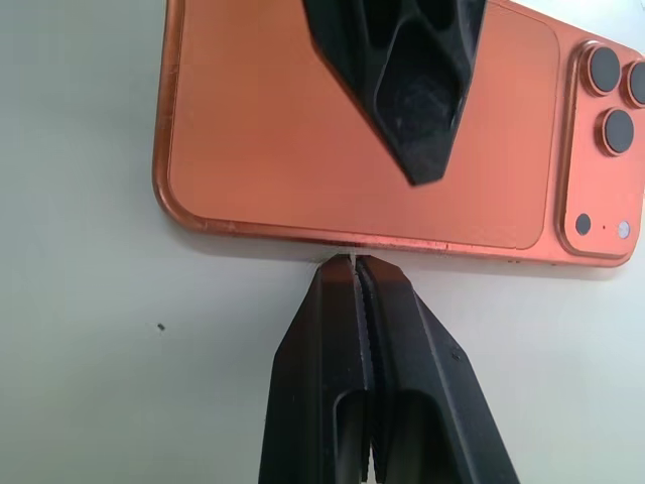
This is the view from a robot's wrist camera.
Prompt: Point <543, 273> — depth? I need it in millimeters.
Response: 126

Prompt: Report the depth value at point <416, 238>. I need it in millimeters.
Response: 101

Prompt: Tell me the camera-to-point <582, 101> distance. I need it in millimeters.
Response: 126

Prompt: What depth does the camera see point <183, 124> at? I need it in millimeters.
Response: 83

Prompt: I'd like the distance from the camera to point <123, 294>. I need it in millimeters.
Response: 85

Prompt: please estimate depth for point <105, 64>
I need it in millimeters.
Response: 84

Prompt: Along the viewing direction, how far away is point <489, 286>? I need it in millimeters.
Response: 117

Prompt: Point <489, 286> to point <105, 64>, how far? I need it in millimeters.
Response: 114

